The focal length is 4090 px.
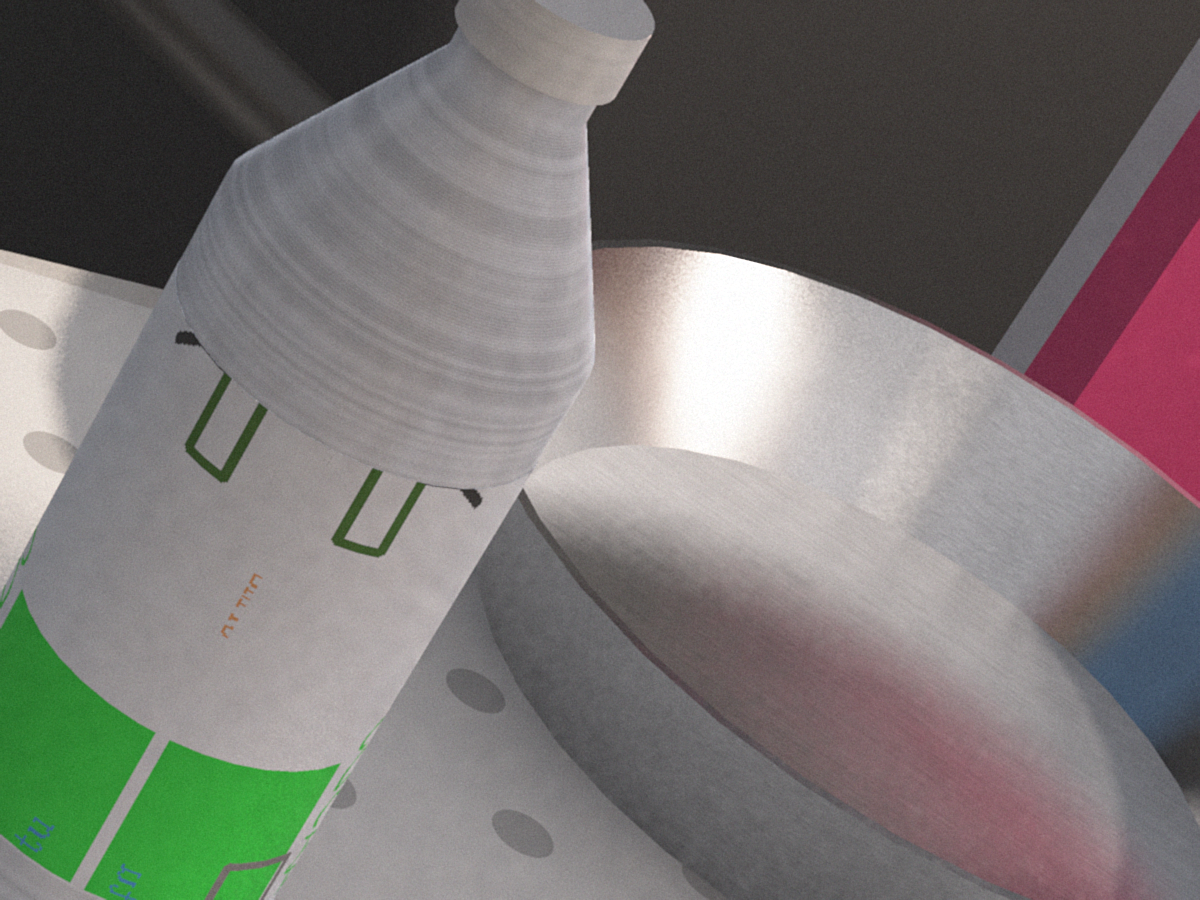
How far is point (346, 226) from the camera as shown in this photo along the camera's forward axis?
66.2 cm

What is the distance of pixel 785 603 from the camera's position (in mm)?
947

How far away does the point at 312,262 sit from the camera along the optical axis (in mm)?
662

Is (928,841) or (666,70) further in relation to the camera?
(666,70)

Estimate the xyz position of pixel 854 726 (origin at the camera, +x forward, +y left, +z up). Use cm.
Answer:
(91.7, -5.7, -6.2)

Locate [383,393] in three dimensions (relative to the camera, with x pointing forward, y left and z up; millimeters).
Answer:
(662, 35, 9)

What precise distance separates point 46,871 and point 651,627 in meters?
0.226

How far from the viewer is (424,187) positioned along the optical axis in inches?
26.01

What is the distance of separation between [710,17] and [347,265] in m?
0.657

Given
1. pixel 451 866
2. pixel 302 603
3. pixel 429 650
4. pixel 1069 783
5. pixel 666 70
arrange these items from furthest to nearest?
pixel 666 70
pixel 1069 783
pixel 429 650
pixel 451 866
pixel 302 603

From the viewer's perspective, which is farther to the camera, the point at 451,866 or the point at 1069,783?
the point at 1069,783

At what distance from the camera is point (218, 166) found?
1.277 metres

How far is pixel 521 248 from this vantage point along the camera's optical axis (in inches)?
26.20

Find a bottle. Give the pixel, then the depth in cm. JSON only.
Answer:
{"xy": [303, 464], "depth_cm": 67.0}

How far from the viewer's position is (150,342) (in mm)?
689

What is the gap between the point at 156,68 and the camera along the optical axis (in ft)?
4.090

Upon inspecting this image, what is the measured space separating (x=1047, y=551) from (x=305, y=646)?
0.356 metres
